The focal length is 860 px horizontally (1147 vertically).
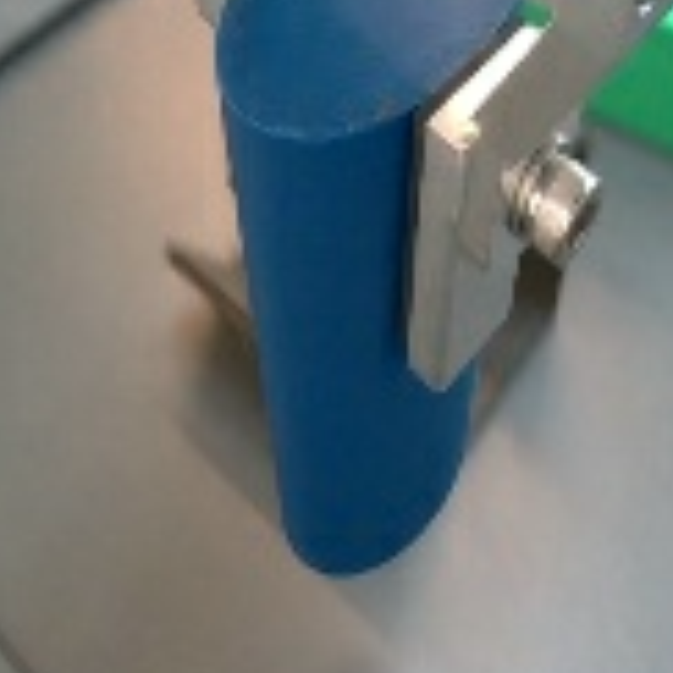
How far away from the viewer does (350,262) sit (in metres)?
0.128

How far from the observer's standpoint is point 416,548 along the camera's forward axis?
1.033ft

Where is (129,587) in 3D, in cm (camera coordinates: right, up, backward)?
(-7.6, -6.9, -31.0)

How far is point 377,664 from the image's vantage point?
0.294 meters

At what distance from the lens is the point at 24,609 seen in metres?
0.306

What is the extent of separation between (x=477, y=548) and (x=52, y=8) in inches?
12.61

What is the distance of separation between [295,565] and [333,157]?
212 mm

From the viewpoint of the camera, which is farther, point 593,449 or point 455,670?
point 593,449

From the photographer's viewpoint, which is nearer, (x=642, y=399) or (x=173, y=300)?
(x=642, y=399)

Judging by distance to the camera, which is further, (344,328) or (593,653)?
(593,653)

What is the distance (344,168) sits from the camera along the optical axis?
119 millimetres

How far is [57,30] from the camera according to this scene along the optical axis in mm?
472

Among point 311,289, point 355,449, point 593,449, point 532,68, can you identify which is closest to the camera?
point 532,68

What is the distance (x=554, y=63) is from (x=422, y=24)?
0.079 ft

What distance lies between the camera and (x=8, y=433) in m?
0.345

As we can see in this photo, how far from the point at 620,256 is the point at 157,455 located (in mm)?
210

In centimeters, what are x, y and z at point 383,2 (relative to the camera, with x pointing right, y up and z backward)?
(0.7, 3.7, -12.9)

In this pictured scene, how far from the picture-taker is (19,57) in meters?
0.462

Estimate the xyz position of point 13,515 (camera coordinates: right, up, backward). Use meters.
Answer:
(-0.124, -0.052, -0.326)

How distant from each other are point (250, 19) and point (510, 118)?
0.043m

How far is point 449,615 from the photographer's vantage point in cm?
30.2

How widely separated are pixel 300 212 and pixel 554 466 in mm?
231

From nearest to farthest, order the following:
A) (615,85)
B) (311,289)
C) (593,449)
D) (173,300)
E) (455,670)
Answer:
(311,289) < (455,670) < (593,449) < (173,300) < (615,85)
